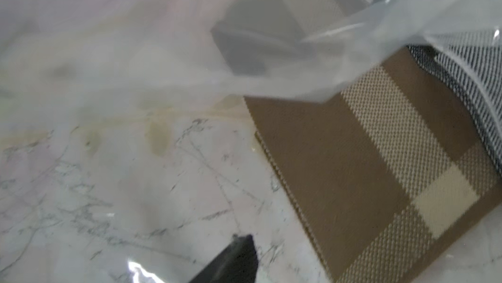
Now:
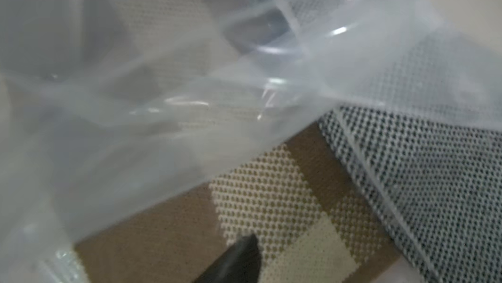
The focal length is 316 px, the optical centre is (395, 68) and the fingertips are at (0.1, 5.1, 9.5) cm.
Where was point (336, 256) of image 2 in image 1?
[464, 189]
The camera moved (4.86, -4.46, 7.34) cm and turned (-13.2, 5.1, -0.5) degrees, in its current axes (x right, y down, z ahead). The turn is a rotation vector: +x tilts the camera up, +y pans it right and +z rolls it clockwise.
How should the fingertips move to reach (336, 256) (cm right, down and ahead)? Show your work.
Match in image 1: (464, 189)
Lens distortion: small
With the camera's turn undone = (464, 189) rotated by (13.2, -5.1, 0.5) degrees = (431, 110)
Disparity in y = 110 - 256 = -146 px
Pixels from centre = 110 - 68 = 42 px
Depth = (focal length * move down - pixels from centre * move ahead) / disparity = (316 * (-4.46) - 42 * 7.34) / (-146) = (-1409.36 - 308.28) / (-146) = -1717.64 / (-146) = 11.8 cm
Right of the camera ~ -2.2 cm
Down from the camera ~ 6.5 cm
From the fingertips = (right, down, depth) - fingertips = (-2.2, 6.5, 11.8) - (0.1, 5.1, 9.5) = (-2.3, 1.4, 2.3) cm
Would closing now pinch that exact spot? no
